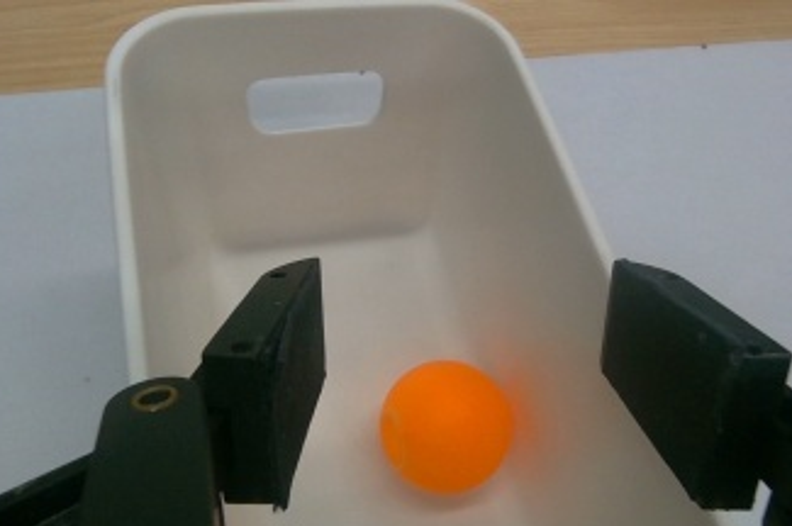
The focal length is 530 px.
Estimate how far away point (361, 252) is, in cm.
21.4
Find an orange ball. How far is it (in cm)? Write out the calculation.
Pixel: (444, 417)
Opposite edges: (399, 380), (492, 473)
Apparent span = √((492 − 399)² + (473 − 380)²) = 132 px
Actual span ≈ 4.1 cm
Depth = focal length × actual span / apparent span = 530 × 4.1 / 132 = 16.5 cm
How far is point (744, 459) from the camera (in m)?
0.072
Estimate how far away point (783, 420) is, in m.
0.070
